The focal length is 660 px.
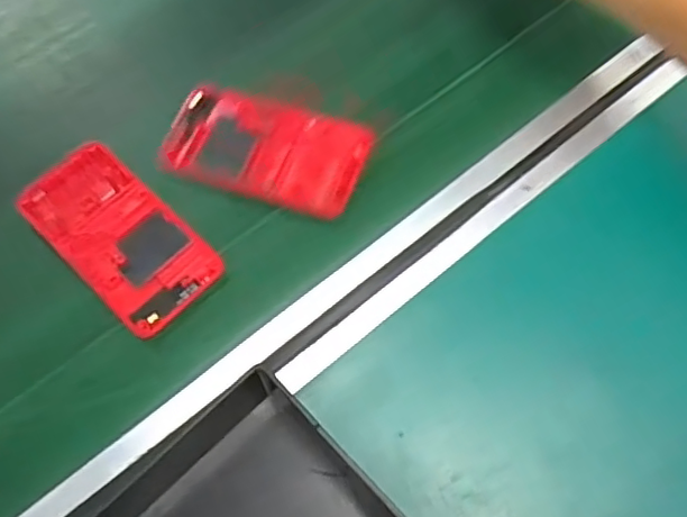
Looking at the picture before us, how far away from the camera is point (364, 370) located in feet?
1.165

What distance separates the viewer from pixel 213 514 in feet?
1.061

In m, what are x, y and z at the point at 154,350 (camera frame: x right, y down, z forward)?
(-0.106, 0.051, 0.368)

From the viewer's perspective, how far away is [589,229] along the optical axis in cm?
39.2

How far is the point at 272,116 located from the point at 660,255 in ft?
0.820

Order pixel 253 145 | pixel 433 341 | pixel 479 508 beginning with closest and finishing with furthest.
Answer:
1. pixel 479 508
2. pixel 433 341
3. pixel 253 145

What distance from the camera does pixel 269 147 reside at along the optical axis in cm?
40.2

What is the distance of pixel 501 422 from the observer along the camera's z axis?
0.349 metres

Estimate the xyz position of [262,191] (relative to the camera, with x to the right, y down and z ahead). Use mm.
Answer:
(-48, -39, 389)

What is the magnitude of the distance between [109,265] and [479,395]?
21.7cm

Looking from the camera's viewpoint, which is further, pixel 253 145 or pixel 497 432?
pixel 253 145

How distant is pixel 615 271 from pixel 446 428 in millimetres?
139

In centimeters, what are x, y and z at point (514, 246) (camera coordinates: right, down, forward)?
(10.0, -0.7, 38.5)

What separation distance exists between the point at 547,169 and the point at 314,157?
140 millimetres

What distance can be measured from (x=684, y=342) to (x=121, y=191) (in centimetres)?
33.4

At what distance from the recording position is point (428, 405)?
35.2cm

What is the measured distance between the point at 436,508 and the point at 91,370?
19.5cm

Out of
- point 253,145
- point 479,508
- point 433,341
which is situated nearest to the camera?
point 479,508

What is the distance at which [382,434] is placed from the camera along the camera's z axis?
344mm

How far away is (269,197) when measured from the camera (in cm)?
38.9

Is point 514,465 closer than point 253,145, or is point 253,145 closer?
point 514,465

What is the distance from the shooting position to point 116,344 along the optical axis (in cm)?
35.8

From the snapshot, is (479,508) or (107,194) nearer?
(479,508)
